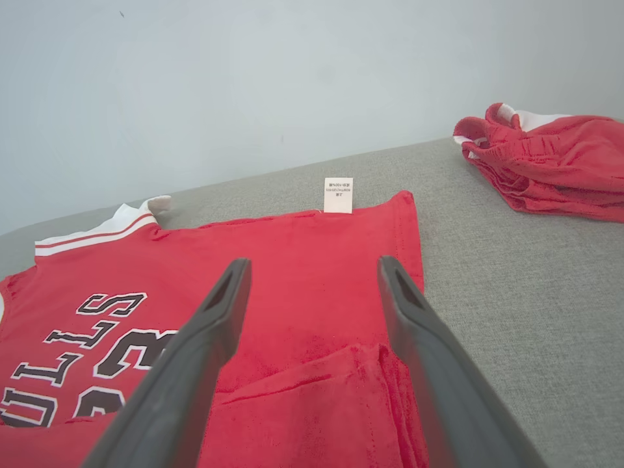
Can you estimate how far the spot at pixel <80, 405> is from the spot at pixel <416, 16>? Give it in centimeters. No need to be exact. 61 centimeters
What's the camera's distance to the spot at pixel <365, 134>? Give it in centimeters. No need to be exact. 59 centimeters
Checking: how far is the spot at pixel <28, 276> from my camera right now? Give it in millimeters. 357 millimeters
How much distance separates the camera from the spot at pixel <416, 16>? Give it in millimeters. 489 millimeters
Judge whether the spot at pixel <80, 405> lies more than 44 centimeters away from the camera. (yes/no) no
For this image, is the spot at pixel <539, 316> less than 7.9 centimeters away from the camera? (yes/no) no
